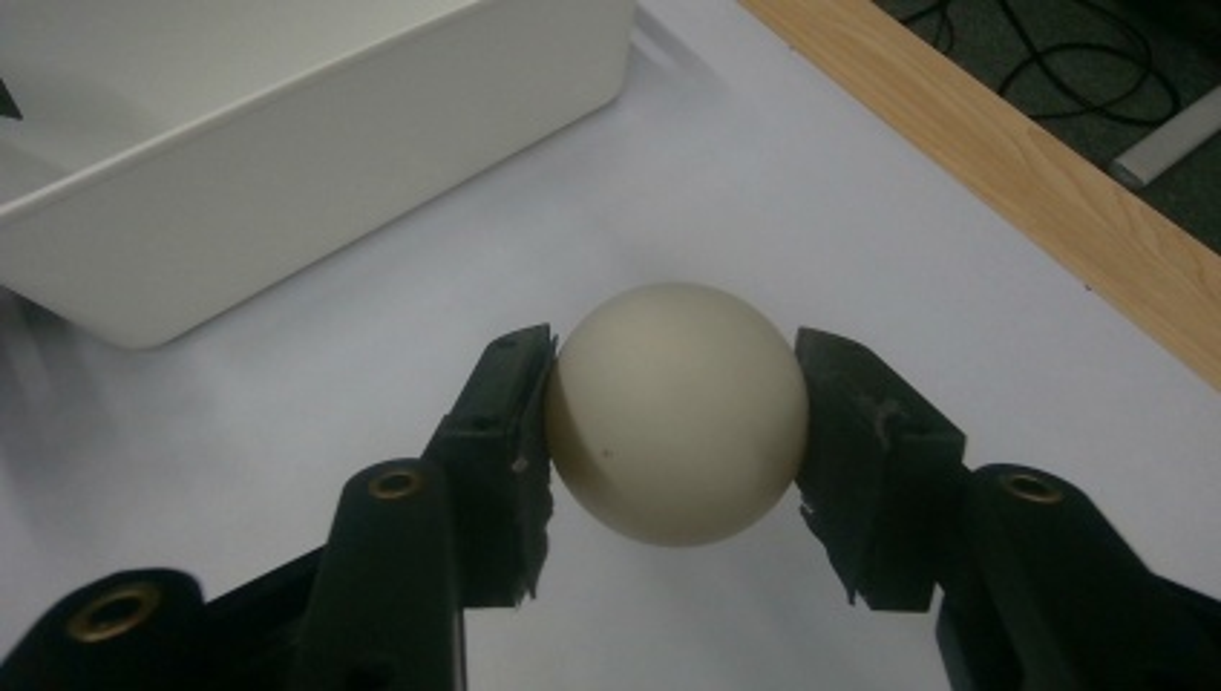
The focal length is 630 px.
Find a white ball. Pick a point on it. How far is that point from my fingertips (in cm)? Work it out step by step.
Where the fingertips would meet: at (659, 381), depth ≈ 11.2 cm
White ball: at (675, 387), depth ≈ 8.5 cm
Ahead = object depth - fingertip depth = 8.5 - 11.2 = -2.7 cm
Right of the fingertips ≈ 0.0 cm
Down from the fingertips ≈ -0.1 cm
Total distance = sqrt(ahead^2 + right^2 + down^2) = sqrt((-2.7)^2 + 0.0^2 + (-0.1)^2) = 2.7 cm
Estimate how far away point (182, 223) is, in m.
0.216
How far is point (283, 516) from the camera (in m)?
0.236
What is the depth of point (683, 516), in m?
0.086
